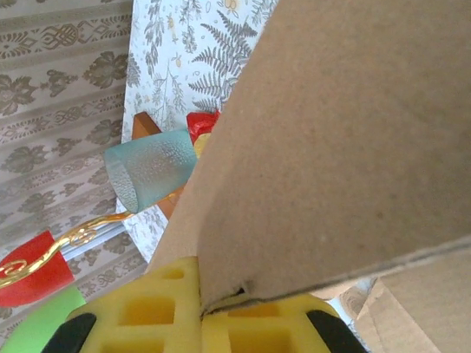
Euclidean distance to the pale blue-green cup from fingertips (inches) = 10
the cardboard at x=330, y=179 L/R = right
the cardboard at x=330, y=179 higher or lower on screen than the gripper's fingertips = higher
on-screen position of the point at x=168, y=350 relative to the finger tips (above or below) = below
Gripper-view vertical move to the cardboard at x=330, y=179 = up
